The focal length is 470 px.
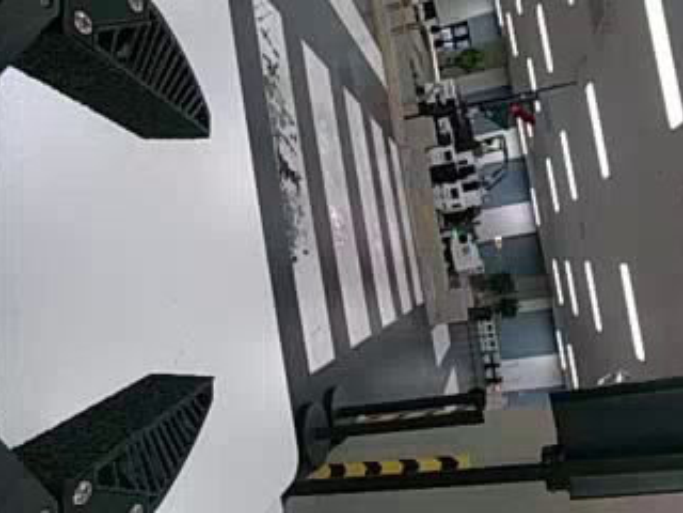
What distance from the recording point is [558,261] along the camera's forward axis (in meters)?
11.514

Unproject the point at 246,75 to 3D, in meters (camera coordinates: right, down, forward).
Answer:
(-0.489, -0.941, 2.453)

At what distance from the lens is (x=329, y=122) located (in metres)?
3.685

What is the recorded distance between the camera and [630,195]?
500.3cm

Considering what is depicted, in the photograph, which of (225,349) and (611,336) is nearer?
(225,349)

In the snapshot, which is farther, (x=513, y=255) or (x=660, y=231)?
(x=513, y=255)

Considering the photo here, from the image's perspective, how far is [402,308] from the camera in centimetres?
506.1

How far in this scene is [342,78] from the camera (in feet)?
14.039

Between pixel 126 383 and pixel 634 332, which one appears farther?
pixel 634 332

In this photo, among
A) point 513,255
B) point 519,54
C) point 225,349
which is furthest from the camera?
point 513,255

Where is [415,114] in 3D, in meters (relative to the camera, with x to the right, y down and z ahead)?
(1.115, -2.136, 6.887)

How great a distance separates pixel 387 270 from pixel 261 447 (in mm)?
4071

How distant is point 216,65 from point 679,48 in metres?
4.010

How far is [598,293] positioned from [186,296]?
328.58 inches

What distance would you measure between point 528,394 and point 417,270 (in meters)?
10.749

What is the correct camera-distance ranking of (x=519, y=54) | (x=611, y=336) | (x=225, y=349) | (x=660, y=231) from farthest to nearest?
(x=519, y=54)
(x=611, y=336)
(x=660, y=231)
(x=225, y=349)

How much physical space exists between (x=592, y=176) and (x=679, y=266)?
3.008 m

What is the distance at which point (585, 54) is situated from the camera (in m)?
5.790

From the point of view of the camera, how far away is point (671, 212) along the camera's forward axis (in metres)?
3.953

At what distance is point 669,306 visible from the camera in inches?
172.13

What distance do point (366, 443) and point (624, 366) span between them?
5.526 metres

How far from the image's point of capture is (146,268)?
18.16 inches

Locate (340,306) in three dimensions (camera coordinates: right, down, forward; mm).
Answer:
(0, 344, 3198)
